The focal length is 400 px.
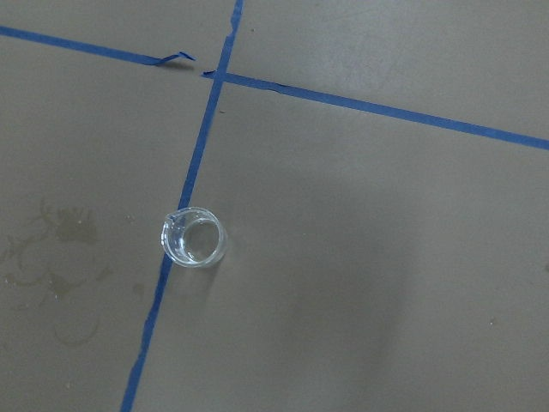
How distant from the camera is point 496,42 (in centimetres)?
41.3

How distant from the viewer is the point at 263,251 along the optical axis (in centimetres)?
38.1

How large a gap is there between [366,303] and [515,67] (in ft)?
0.94

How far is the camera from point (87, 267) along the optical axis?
0.38 metres

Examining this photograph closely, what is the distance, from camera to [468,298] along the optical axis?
37.3 centimetres

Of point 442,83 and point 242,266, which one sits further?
point 442,83

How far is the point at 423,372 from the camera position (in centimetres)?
36.3

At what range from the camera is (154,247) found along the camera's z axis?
38.2cm

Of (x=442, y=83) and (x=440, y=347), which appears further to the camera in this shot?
(x=442, y=83)

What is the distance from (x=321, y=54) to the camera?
412 millimetres

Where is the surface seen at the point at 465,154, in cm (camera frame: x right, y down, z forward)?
(18.9, -4.9, 39.5)

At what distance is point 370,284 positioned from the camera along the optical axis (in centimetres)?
37.6

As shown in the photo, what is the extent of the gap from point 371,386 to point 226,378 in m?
0.13

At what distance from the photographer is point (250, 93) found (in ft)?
1.33

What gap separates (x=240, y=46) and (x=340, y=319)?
29.3 cm

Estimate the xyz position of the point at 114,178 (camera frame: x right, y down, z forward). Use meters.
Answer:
(-0.159, -0.025, 0.393)

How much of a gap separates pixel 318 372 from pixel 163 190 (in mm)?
227

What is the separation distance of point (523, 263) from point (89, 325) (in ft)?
1.36

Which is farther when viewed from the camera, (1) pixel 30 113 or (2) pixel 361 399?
(1) pixel 30 113

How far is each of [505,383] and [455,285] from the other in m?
0.10

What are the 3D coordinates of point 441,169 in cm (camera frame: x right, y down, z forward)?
(16.4, -3.5, 39.3)
